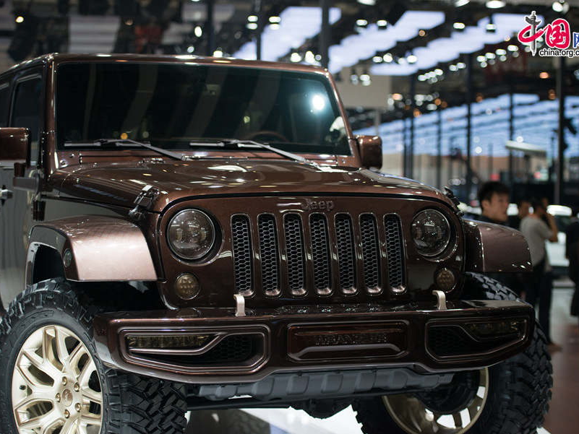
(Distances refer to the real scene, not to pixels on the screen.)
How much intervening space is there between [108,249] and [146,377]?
0.48 meters

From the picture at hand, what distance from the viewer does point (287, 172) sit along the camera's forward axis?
3.60 m

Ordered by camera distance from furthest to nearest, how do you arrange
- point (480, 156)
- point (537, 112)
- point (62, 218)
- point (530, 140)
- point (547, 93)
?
point (480, 156) → point (530, 140) → point (537, 112) → point (547, 93) → point (62, 218)

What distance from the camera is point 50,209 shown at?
4.04 metres

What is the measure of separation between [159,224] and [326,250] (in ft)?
2.13

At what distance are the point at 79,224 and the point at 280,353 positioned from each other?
0.94m

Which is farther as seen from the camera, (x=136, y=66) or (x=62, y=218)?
(x=136, y=66)

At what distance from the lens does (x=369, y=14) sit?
51.3ft

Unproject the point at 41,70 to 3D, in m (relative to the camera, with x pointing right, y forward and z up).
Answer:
(-1.28, 4.39, 0.76)

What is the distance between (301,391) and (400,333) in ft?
1.41

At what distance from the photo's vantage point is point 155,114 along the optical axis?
435 cm

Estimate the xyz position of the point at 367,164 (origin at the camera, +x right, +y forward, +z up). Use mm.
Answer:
(428, 4654, 289)

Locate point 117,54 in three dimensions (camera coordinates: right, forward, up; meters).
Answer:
(-0.91, 4.47, 0.86)

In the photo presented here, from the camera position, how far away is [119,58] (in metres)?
4.44

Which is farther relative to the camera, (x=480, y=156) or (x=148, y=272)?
(x=480, y=156)

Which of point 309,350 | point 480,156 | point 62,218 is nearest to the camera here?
point 309,350

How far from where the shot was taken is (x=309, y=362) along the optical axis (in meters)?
3.00

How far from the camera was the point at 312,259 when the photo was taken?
10.6ft

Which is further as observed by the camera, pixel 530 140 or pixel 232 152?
pixel 530 140

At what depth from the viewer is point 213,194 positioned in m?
3.16

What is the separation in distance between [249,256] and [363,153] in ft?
5.32

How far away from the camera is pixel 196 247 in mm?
3142

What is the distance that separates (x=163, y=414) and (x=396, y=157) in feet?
147
